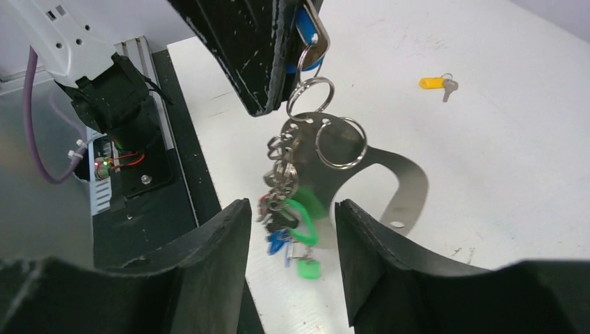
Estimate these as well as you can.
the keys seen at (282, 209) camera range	18.0 cm.
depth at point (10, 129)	51.9 cm.
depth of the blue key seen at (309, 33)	10.4 cm.
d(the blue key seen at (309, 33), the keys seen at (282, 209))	10.4 cm.
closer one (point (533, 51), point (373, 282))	Point (373, 282).
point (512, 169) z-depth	40.1 cm.
